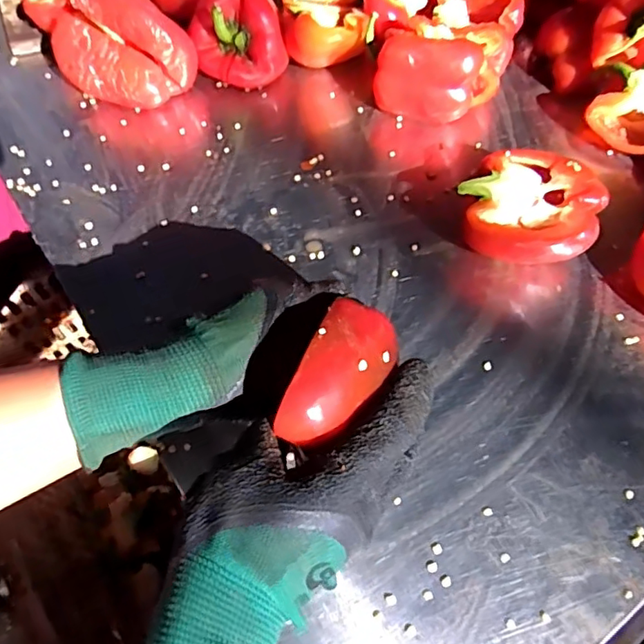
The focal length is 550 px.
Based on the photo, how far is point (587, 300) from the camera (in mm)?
411

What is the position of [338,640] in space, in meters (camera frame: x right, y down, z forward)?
(0.009, 0.176, 0.301)

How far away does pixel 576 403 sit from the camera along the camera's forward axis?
0.37 m

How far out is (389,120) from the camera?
509 mm

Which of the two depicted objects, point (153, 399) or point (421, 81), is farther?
point (421, 81)

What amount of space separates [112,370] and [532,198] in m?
0.31

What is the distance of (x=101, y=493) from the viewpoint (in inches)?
25.52

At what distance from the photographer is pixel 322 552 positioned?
0.728 feet

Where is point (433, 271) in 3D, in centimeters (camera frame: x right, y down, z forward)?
(8.7, -3.9, 42.7)

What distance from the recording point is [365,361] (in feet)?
0.86

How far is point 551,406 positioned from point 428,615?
157mm

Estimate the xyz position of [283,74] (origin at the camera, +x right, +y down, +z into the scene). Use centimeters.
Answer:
(-3.8, -24.3, 54.2)

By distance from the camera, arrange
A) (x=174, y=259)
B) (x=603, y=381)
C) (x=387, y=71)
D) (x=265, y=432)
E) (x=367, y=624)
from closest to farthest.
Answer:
(x=265, y=432)
(x=367, y=624)
(x=603, y=381)
(x=174, y=259)
(x=387, y=71)

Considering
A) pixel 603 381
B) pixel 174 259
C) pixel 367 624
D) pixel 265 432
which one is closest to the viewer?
pixel 265 432

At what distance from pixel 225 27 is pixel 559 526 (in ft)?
1.57

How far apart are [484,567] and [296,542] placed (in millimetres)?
156

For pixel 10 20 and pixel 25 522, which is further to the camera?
pixel 10 20

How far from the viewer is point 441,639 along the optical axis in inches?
11.80

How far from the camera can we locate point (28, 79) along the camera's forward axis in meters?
0.53

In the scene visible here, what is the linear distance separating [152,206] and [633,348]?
15.18 inches

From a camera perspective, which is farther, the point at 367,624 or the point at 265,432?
the point at 367,624

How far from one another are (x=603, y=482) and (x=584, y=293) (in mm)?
145

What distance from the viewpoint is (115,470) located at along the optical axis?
2.111 feet
